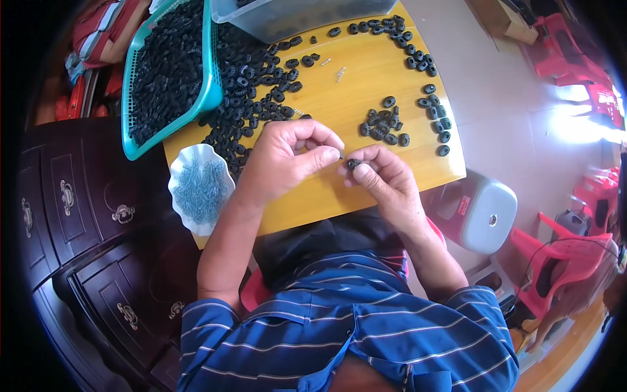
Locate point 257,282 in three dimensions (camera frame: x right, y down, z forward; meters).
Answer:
(-0.183, 0.223, 0.474)

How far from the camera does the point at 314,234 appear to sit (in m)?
0.410

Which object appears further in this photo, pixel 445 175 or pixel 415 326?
pixel 445 175

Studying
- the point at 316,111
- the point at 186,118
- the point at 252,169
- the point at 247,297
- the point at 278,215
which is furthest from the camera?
the point at 247,297

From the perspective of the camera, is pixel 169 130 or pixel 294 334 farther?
pixel 169 130

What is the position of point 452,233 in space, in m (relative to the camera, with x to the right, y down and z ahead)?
(0.429, 0.124, 0.588)

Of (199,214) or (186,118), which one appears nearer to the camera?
(186,118)

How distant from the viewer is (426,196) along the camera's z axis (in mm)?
808

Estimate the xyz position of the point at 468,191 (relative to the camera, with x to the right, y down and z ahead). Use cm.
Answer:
(46.4, -2.0, 54.4)

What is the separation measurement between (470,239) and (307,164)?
0.624 meters

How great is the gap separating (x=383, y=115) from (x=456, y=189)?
508mm

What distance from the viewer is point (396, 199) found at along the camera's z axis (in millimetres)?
229

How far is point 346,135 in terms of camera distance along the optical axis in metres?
0.316

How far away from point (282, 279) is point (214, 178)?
0.907ft

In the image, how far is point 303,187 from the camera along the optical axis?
345mm

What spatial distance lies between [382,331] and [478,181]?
1.862 feet

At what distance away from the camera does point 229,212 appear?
22.1 centimetres

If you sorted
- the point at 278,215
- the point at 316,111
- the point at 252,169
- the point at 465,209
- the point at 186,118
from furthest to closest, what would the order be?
the point at 465,209
the point at 278,215
the point at 316,111
the point at 186,118
the point at 252,169

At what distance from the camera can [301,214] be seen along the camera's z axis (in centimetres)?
35.3

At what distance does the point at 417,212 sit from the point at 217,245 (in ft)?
0.887

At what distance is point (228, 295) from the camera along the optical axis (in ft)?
0.983

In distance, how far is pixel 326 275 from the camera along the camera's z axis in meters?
0.341

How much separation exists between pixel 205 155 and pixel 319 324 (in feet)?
1.140
